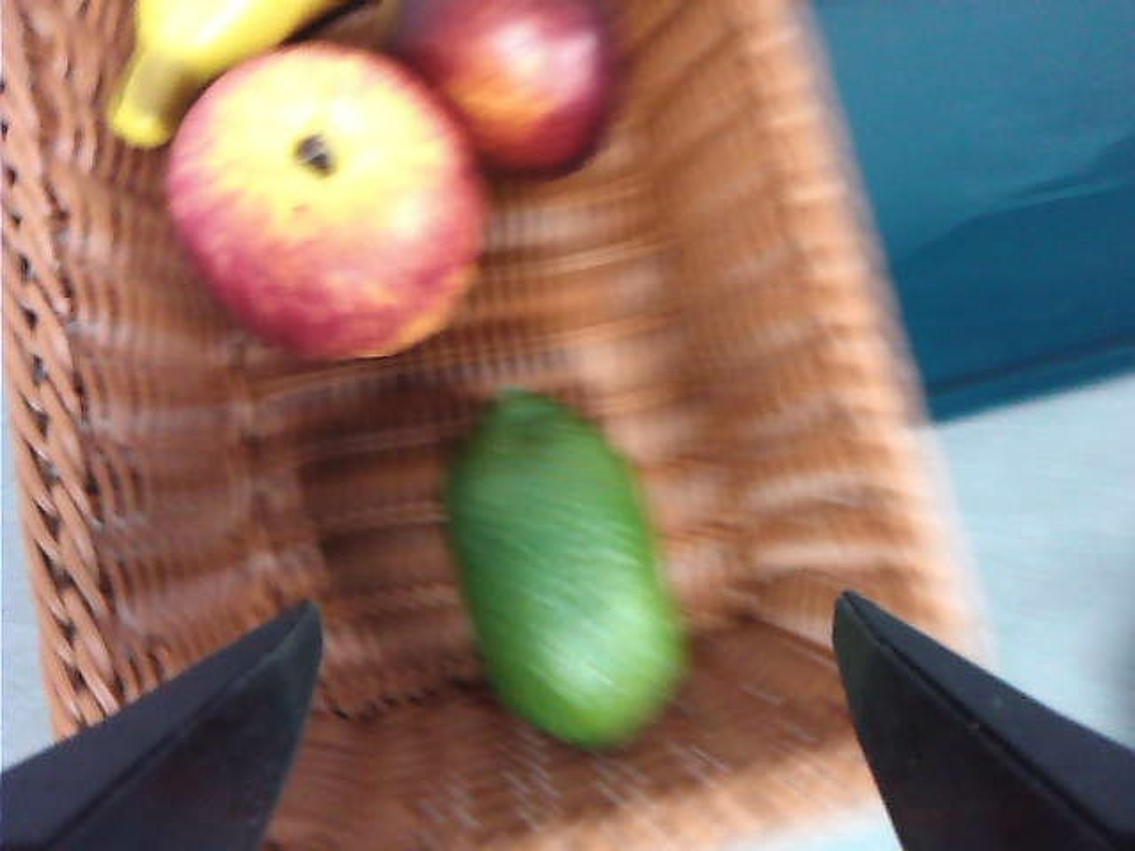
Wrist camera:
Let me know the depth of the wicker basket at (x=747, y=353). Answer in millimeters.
229
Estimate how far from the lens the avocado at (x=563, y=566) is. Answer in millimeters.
182
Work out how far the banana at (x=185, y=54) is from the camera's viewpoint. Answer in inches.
7.9
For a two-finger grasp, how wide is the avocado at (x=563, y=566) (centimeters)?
4.8
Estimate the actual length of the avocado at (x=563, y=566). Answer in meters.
0.090
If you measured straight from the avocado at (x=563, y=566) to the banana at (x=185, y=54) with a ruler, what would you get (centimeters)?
15.7
